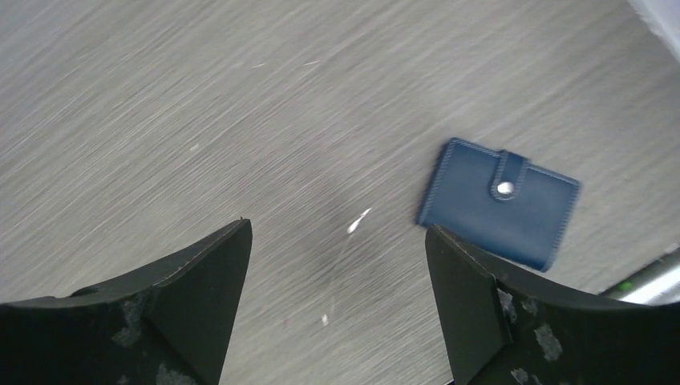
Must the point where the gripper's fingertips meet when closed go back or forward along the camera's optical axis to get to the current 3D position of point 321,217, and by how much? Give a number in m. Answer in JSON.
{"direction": "forward", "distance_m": 0.151}

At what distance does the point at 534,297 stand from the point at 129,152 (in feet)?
1.173

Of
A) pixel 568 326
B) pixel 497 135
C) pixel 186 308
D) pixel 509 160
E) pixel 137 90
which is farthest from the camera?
pixel 137 90

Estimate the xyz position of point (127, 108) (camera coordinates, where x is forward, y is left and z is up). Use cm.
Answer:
(33.0, 20.6, 8.2)

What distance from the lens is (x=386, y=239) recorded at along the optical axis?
293 mm

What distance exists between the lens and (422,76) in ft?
0.972

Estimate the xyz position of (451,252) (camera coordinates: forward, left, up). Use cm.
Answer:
(11.6, -3.7, -2.0)

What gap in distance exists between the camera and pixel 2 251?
340 millimetres

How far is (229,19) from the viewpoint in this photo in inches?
12.65

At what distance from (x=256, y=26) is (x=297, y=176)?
144 millimetres

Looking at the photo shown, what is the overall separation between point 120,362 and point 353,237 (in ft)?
0.778

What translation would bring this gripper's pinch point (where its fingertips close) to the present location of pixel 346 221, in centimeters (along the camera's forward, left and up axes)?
(14.8, -0.7, -0.7)

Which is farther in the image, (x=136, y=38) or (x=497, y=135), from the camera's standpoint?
(x=136, y=38)

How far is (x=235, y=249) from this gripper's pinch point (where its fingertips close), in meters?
0.042

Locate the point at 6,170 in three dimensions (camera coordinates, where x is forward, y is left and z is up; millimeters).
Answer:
(344, 336, 23)

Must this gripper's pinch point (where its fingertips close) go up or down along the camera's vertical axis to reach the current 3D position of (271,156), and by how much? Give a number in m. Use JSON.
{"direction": "up", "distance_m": 0.050}

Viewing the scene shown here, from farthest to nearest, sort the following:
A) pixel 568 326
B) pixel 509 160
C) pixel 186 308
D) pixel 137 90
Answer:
pixel 137 90 > pixel 509 160 > pixel 186 308 > pixel 568 326

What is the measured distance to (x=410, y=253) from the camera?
0.290 metres

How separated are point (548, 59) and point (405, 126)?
12.8 centimetres

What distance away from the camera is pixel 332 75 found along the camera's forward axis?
1.005ft

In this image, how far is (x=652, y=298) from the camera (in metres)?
0.265

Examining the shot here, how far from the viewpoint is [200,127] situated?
32.0 cm

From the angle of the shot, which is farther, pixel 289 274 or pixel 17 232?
pixel 17 232

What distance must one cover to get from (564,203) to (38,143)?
48.0cm

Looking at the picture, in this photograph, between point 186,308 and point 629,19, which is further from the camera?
point 629,19

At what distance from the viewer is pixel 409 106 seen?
0.296m

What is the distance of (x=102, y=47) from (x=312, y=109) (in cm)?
22.2
